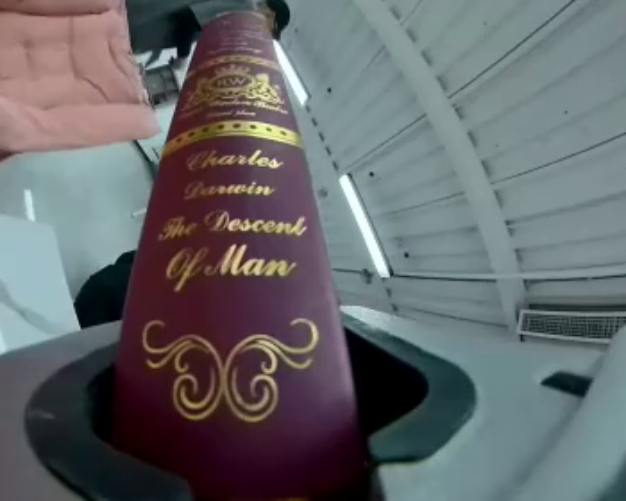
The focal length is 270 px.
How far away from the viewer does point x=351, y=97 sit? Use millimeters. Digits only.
2811

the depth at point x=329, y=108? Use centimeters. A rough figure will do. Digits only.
324

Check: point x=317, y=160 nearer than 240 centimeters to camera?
No

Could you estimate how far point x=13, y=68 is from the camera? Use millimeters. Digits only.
330

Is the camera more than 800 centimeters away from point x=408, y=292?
No

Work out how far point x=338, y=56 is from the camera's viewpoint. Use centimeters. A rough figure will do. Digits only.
258

